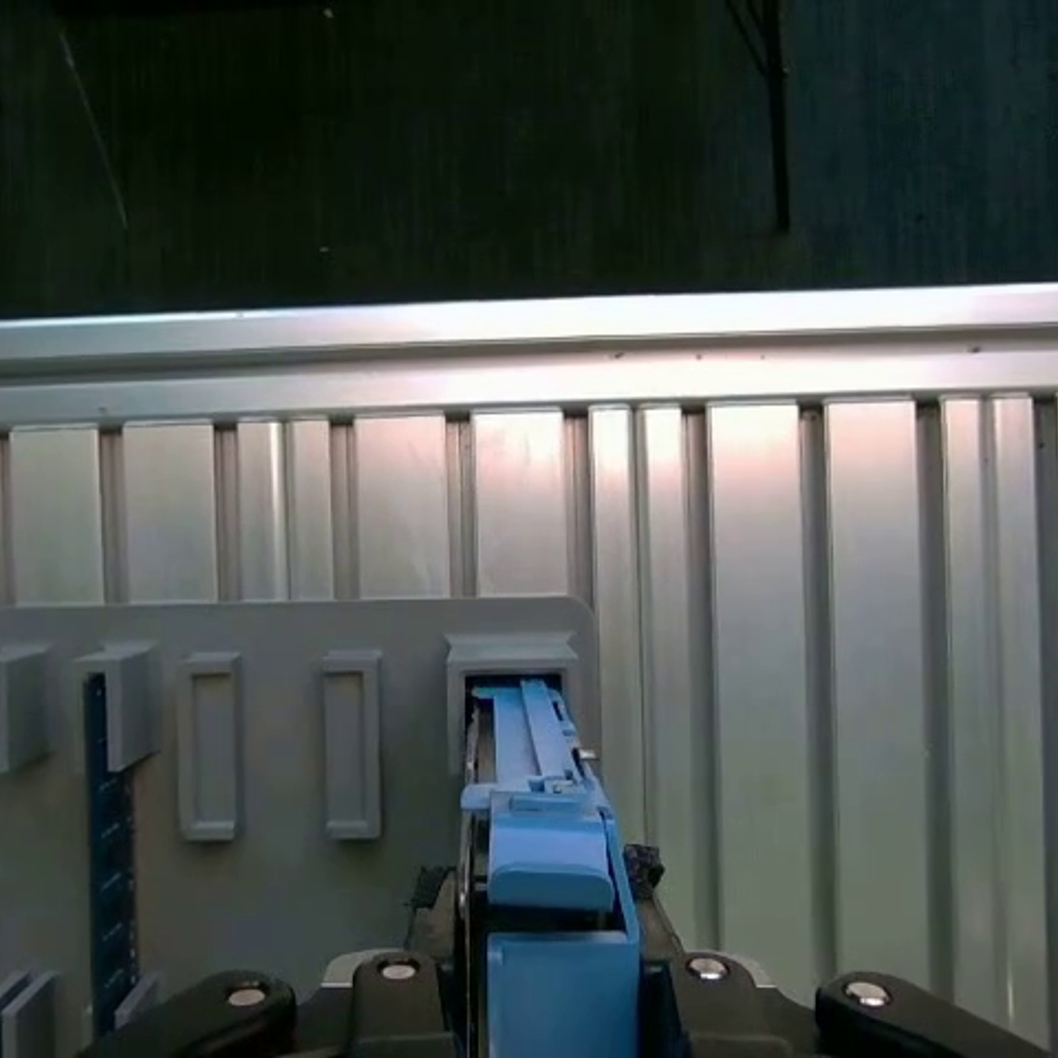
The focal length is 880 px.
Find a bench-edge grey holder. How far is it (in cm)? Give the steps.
Location: (9, 677)
Edges: (4, 649), (15, 767)
Size in the image = √((15 - 4)² + (767 - 649)²) = 119 px
Actual size ≈ 3.7 cm
Distance from the camera = focal length · actual size / size in the image = 880 · 3.7 / 119 = 27.4 cm
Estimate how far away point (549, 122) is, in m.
1.101
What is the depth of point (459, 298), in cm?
109.7
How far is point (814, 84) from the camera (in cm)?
111.0
